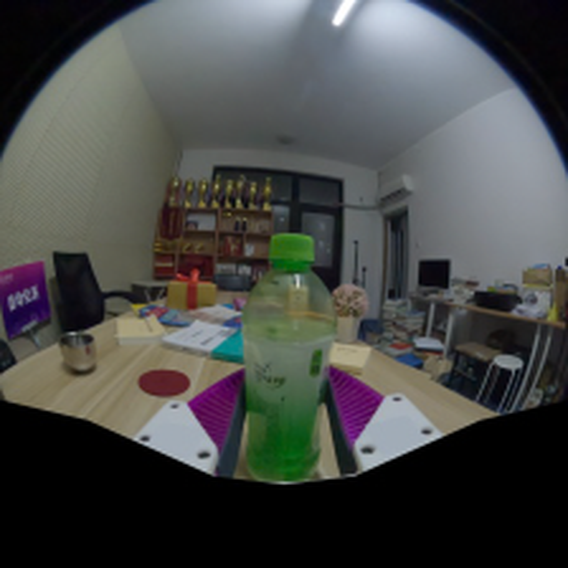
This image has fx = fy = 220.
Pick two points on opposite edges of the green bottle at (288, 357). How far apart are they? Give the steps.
True size ≈ 4.3 cm
Opposite edges: (244, 357), (328, 357)
Apparent size = 328 - 244 = 84 px
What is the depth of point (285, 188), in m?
3.506
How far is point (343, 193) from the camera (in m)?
3.691
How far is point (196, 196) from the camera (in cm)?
307.3
